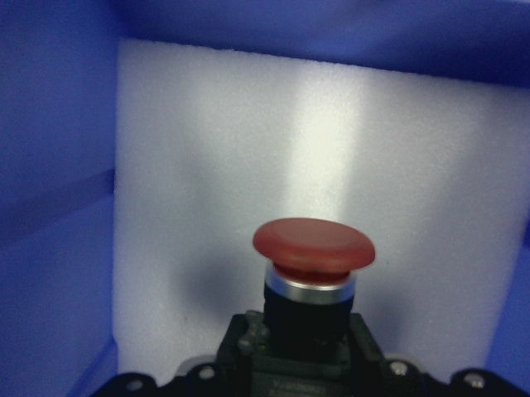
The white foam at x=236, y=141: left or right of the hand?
left
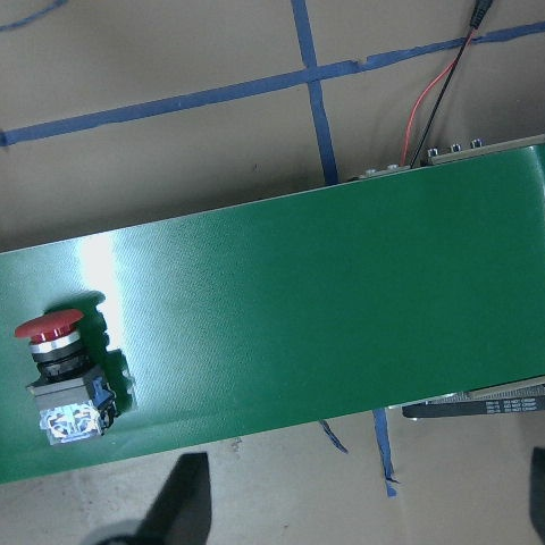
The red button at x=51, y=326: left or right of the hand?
left
